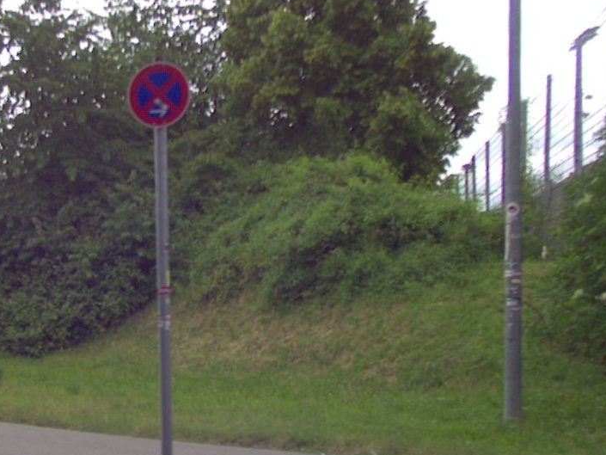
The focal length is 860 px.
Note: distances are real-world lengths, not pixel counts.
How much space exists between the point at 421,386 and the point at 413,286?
12.3 ft

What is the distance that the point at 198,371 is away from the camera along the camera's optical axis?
16.3 m

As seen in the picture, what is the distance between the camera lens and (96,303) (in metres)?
22.2

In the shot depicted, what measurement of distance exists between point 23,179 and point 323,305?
11603 millimetres

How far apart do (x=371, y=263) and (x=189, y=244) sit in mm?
7685

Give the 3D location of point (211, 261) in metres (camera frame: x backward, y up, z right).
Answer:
(-21.18, -0.80, -2.24)

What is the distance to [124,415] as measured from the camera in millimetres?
10708

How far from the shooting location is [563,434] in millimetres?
8853

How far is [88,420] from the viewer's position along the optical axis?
1013 cm

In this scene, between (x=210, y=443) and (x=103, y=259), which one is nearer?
(x=210, y=443)

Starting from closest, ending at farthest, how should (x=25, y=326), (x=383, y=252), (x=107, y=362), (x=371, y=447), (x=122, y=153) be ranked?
1. (x=371, y=447)
2. (x=383, y=252)
3. (x=107, y=362)
4. (x=25, y=326)
5. (x=122, y=153)

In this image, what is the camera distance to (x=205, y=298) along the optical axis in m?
20.6

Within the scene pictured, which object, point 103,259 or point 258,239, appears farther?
point 103,259

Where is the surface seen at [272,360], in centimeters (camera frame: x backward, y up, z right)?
(-1542, -228, -54)

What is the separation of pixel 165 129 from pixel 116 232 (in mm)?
17226

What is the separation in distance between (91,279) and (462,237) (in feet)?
32.4

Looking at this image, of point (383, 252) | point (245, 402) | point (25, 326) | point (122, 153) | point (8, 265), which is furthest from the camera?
point (122, 153)

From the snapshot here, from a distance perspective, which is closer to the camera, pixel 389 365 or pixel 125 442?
pixel 125 442

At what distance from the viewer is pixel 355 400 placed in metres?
11.8

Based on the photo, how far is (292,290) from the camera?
56.8ft

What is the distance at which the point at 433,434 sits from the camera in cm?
852

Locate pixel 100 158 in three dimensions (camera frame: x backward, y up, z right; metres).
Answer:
(-24.83, 2.02, -5.87)

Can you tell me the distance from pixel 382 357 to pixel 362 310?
7.68 ft
